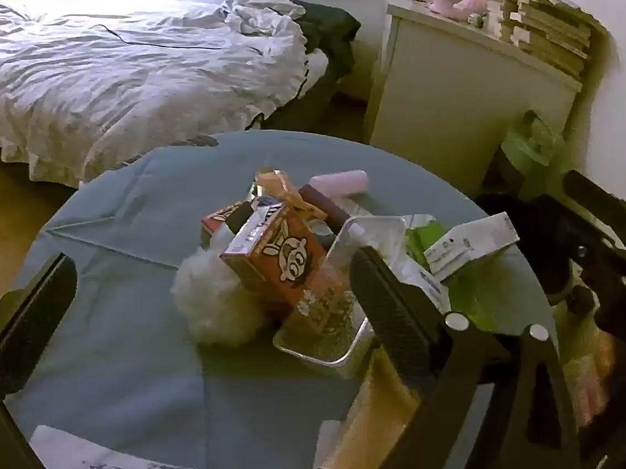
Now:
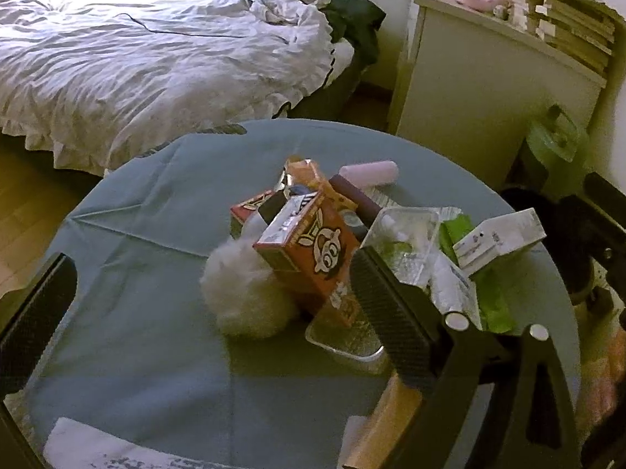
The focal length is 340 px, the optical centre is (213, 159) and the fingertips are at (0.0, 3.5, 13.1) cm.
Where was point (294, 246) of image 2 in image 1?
[259, 255]
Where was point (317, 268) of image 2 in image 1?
[284, 277]
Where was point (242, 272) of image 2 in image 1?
[212, 282]
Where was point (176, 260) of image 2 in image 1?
[150, 270]
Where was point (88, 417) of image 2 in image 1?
[70, 424]
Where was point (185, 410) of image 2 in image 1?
[162, 417]
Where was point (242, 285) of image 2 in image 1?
[212, 294]
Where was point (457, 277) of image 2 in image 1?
[428, 282]
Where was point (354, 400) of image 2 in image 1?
[326, 405]
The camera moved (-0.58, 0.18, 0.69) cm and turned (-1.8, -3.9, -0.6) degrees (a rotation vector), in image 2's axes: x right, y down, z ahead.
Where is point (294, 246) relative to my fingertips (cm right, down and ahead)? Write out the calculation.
Same point in image 1: (259, 255)
Lens distortion: too large to triangulate
Estimated depth ≈ 18.1 cm
Right of the camera ≈ 4.5 cm
Down from the camera ≈ 4.8 cm
From the fingertips = (right, down, depth) − fingertips = (4.5, 4.8, 18.1) − (0.0, 3.5, 13.1) = (4.5, 1.3, 5.0) cm
Is that point where the fingertips would close? no
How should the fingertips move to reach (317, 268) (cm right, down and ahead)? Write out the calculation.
Same point in image 1: (284, 277)
Lens distortion: too large to triangulate
Estimated depth ≈ 18.5 cm
Right of the camera ≈ 6.1 cm
Down from the camera ≈ 6.4 cm
From the fingertips = (right, down, depth) − fingertips = (6.1, 6.4, 18.5) − (0.0, 3.5, 13.1) = (6.1, 2.9, 5.4) cm
Is that point where the fingertips would close? no
